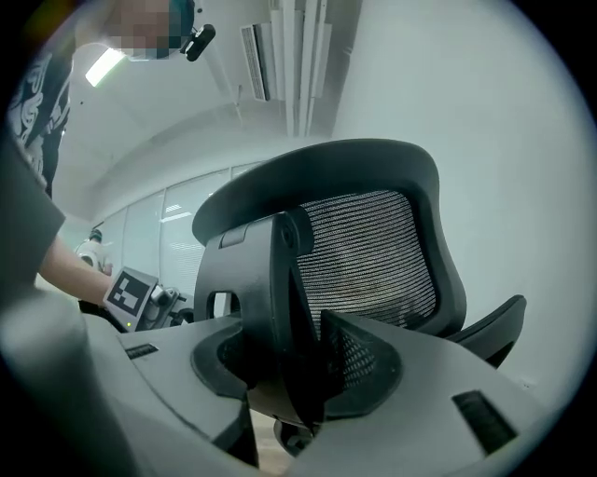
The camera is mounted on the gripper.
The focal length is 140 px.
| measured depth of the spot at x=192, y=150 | 1.6 metres |
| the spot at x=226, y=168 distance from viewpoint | 1.6 metres |
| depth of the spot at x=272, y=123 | 1.7 metres |
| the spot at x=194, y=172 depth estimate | 1.6 metres |
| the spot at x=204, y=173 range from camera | 1.6 metres |
